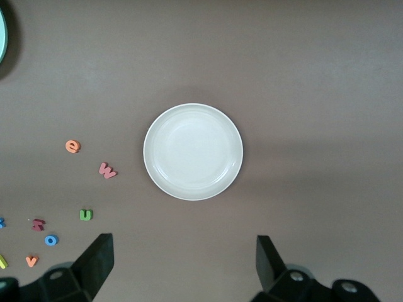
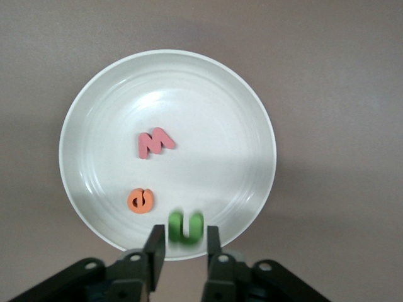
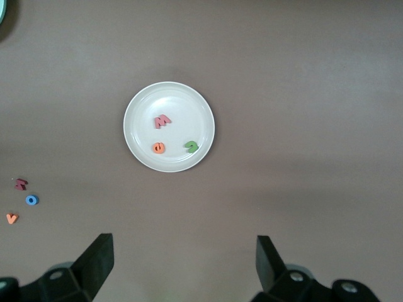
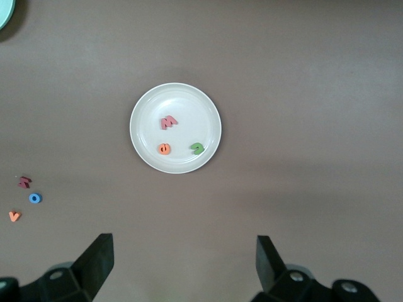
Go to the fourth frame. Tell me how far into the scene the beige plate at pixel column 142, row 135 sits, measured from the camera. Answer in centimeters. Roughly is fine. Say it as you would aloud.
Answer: Fifty-five centimetres
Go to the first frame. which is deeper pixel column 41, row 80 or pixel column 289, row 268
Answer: Pixel column 289, row 268
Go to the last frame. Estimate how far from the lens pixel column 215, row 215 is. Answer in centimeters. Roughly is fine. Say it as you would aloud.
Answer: Sixty centimetres
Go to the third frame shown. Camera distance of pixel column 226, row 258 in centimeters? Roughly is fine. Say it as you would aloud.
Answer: Sixty-two centimetres
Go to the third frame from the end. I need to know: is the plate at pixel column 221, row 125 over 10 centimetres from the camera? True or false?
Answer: True
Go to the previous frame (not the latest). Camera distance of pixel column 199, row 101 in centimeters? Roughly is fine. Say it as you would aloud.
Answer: Fifty-three centimetres
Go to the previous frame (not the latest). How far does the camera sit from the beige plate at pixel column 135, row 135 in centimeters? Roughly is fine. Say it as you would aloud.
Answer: Fifty-five centimetres
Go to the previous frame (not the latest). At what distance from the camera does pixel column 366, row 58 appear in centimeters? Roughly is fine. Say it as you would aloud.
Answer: Fifty-three centimetres
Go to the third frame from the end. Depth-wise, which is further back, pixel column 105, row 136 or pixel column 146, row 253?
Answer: Pixel column 105, row 136
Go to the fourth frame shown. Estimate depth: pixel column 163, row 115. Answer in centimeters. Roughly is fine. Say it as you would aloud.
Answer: Fifty-four centimetres
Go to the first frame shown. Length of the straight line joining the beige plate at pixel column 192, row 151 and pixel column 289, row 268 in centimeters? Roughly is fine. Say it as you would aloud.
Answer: Thirty-six centimetres
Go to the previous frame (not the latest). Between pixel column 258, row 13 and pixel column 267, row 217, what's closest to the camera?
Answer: Pixel column 258, row 13
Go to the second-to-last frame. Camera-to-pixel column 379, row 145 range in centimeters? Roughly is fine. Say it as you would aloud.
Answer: Fifty-seven centimetres
